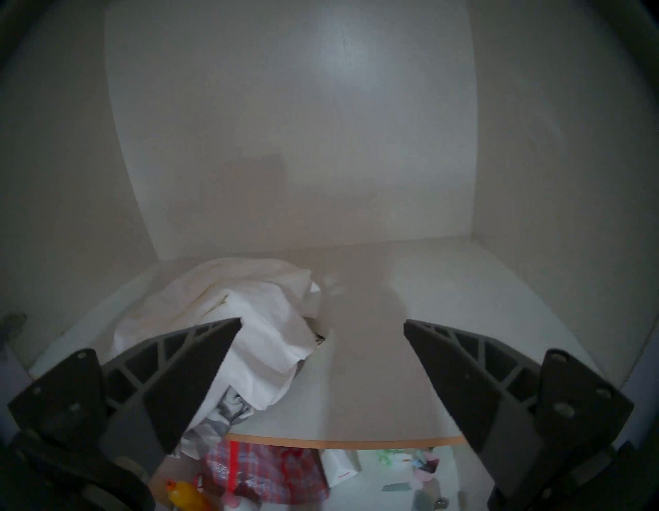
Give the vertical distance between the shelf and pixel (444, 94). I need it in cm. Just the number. 34.2
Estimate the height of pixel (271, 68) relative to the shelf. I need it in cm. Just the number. 44.9
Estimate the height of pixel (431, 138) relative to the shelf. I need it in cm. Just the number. 24.7
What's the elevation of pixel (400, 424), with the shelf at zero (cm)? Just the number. 0.0
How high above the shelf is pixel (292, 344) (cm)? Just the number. 7.0
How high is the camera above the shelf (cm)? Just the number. 25.9
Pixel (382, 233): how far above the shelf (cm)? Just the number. 2.1
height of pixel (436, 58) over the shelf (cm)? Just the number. 42.1
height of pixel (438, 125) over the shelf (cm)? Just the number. 27.5
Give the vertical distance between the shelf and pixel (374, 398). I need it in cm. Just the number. 0.0
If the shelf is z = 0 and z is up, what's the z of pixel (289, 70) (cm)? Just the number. 43.5
